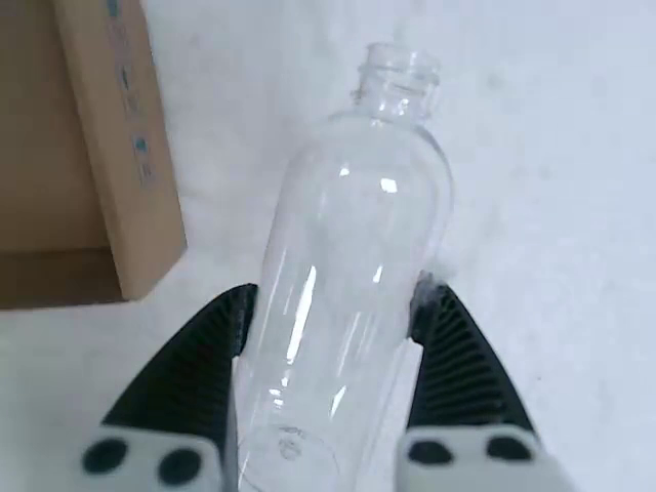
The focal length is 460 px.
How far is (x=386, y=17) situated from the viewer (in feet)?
0.571

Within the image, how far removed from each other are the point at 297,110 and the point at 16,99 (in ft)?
0.366

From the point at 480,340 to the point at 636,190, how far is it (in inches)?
5.17

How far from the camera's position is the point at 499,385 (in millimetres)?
92

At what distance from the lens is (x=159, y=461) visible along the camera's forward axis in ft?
0.234

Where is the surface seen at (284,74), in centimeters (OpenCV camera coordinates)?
(-2.0, -6.7, 18.0)

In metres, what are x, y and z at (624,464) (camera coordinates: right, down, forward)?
(0.144, 0.110, 0.231)

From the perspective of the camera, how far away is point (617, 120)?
0.183 metres

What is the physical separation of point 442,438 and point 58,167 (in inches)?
7.42

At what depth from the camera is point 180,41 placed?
0.177m

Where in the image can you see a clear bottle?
[354,236]

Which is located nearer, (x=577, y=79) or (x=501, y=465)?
(x=501, y=465)

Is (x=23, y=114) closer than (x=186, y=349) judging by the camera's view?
No

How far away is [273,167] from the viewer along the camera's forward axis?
0.190m

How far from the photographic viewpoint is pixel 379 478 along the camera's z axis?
24.0 cm

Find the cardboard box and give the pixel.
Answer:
(114, 154)

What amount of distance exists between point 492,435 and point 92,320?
0.627 ft

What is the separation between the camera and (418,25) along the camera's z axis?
0.174 metres
